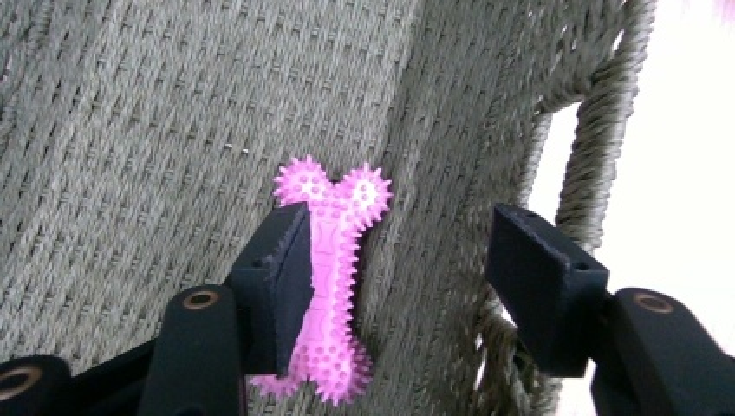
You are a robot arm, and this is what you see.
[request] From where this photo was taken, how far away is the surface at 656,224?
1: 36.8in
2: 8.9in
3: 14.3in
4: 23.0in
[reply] 2
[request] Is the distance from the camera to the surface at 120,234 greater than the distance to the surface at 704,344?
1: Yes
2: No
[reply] 1
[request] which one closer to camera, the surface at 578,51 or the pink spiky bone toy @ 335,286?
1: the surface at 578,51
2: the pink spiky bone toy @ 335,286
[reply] 1
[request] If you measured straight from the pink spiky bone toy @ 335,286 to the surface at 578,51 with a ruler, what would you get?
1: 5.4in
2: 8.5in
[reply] 1
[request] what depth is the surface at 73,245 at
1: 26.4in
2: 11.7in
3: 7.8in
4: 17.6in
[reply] 3
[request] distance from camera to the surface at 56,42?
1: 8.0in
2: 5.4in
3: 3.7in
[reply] 1
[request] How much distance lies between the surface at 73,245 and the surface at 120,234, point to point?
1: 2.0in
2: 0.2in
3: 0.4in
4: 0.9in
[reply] 4
